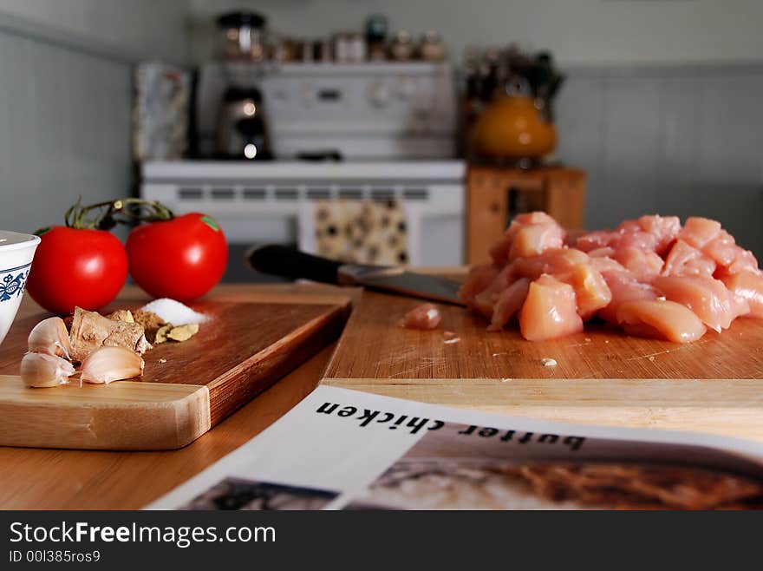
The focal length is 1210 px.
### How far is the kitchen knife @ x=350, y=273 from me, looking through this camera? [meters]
0.959

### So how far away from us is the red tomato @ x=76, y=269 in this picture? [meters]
0.835

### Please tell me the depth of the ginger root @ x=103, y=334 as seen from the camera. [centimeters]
71.4

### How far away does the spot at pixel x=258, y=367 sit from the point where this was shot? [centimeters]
74.2

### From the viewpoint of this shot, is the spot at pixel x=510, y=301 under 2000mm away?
yes

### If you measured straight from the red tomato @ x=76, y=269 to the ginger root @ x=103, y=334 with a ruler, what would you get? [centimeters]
13.6

